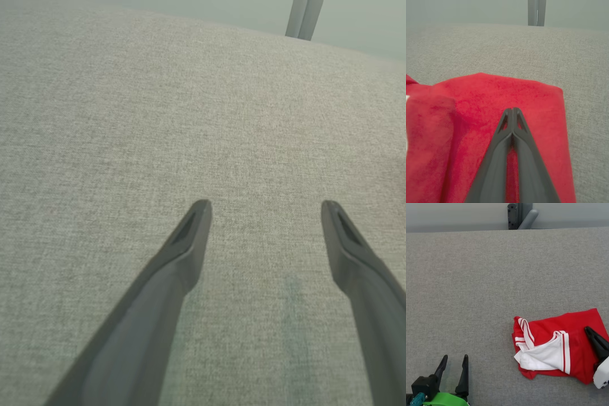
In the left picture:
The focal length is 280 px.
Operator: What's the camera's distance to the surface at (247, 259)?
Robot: About 13.4cm
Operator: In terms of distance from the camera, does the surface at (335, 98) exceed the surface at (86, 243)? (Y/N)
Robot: Y
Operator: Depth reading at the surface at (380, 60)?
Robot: About 31.3cm
